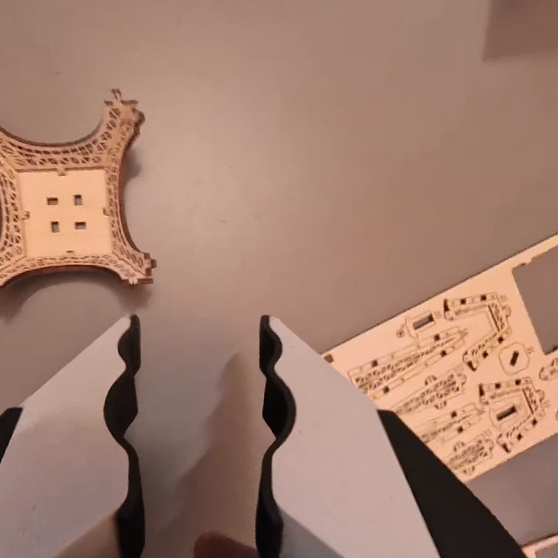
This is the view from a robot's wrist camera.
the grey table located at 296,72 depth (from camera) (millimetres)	218
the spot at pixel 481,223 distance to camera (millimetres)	236
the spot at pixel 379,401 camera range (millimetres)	210
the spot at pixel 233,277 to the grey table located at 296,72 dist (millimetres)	97
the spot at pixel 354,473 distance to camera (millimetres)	76
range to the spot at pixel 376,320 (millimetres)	216
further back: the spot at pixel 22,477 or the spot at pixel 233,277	spot at pixel 233,277
